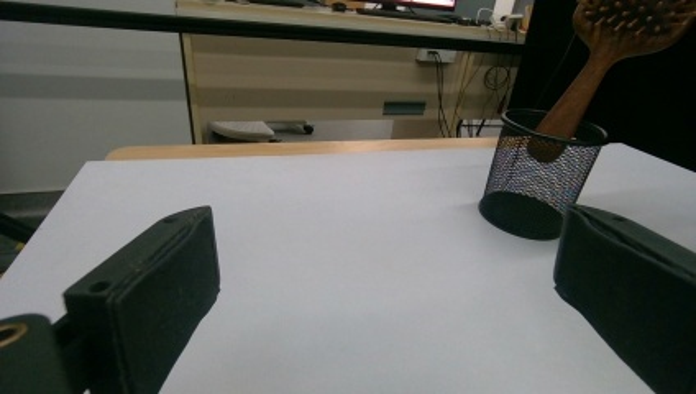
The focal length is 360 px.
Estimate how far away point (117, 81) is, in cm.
118.2
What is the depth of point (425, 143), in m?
0.595
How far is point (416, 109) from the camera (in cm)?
166.8
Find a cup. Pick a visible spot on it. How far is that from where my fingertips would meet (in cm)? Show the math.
Where the fingertips would meet: at (379, 220), depth ≈ 11.4 cm
Cup: at (532, 186), depth ≈ 31.0 cm
Ahead = object depth - fingertip depth = 31.0 - 11.4 = 19.6 cm
Right of the fingertips ≈ 15.1 cm
Down from the fingertips ≈ -1.7 cm
Total distance = √(ahead² + right² + down²) = √(19.6² + 15.1² + (-1.7)²) = 24.8 cm
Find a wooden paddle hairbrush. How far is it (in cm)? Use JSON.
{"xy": [624, 28], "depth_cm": 28.8}
